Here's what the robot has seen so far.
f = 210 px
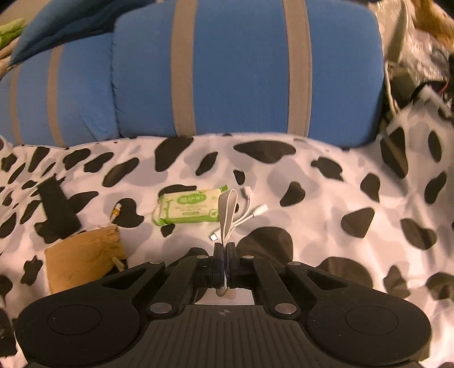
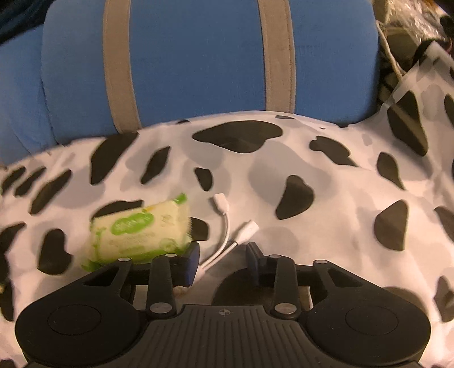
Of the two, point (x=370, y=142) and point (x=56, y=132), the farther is point (x=56, y=132).
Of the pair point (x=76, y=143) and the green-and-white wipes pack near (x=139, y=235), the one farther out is point (x=76, y=143).
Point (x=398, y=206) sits 0.157 m from the camera.
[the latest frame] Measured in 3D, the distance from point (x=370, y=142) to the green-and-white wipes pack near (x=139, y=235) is 0.313 m.
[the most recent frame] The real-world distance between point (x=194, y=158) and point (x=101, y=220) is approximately 0.120 m.
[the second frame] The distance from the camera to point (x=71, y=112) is 0.263 m.
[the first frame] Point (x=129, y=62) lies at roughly 0.350 m from the camera.
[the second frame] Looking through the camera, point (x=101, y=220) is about 0.180 m away.
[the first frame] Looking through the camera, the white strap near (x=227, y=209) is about 0.147 m away.
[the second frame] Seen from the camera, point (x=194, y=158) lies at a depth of 0.232 m.
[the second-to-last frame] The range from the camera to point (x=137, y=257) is 0.251 m.
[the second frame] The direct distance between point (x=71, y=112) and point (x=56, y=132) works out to 0.071 m.
